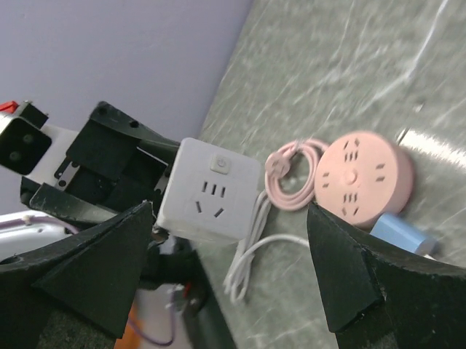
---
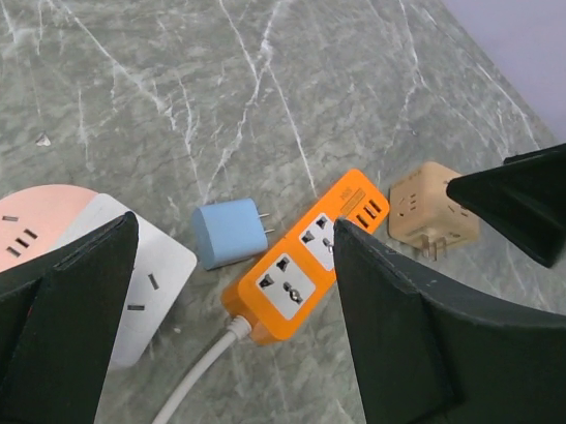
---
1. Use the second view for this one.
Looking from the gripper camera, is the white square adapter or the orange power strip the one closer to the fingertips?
white square adapter
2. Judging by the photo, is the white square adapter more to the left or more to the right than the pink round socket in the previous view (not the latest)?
left
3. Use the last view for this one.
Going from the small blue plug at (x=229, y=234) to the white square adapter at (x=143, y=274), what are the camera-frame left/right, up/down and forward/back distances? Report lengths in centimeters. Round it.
3 to the left, 1 down and 9 back
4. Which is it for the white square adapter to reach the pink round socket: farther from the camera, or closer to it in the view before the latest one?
farther
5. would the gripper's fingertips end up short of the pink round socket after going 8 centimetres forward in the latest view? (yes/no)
no
